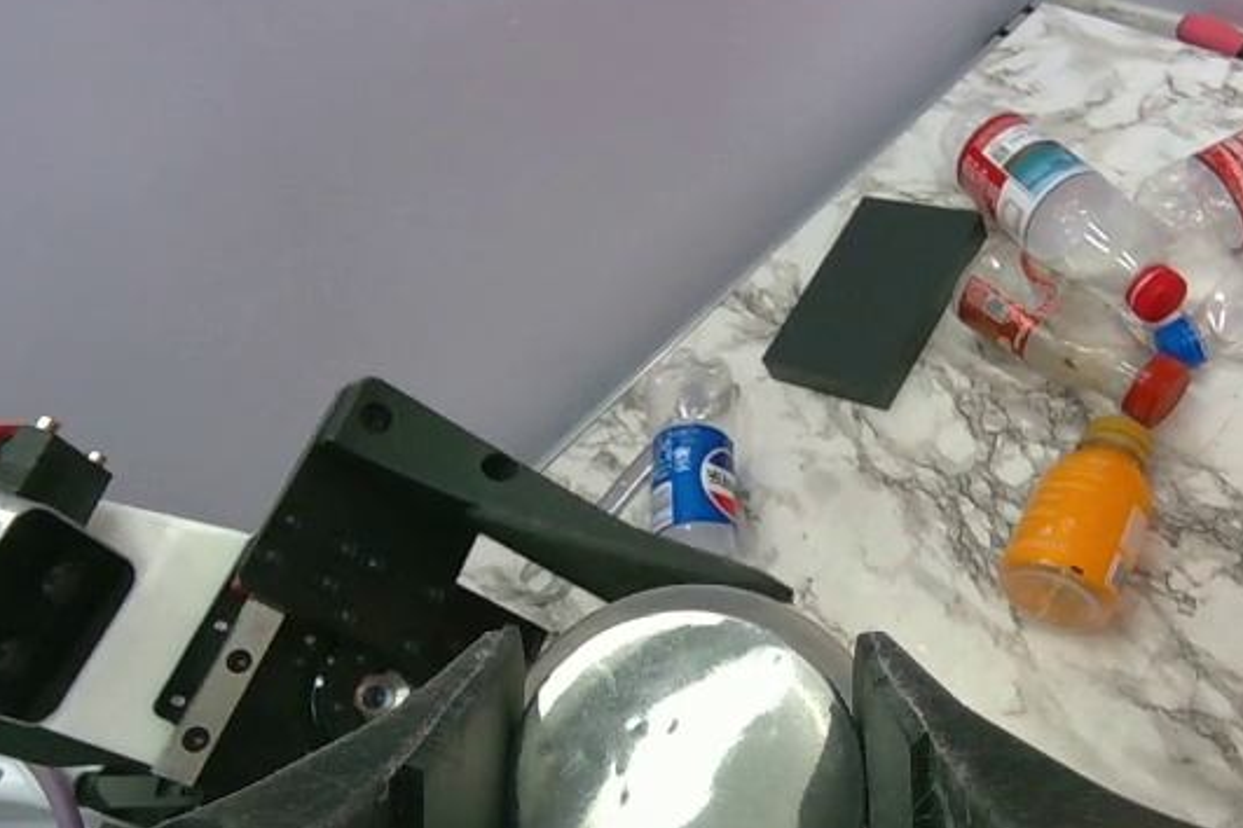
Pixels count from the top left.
- Going sideways from the left border of the picture to the blue-labelled bottle at (689, 394), would the path cross the orange bottle at (1084, 527)'s horizontal position?
- No
- Nudging the orange bottle at (1084, 527) so it sits further from the image's vertical centre line means moving it which way, left or right?
- Right
- Would the blue-labelled bottle at (689, 394) lead if the orange bottle at (1084, 527) and the blue-labelled bottle at (689, 394) got reeled in toward the camera together?
- No
- If the arm drove the camera straight at either of the blue-labelled bottle at (689, 394) or the orange bottle at (1084, 527) at the same speed, which would leave less time to stop before impact?
- The orange bottle
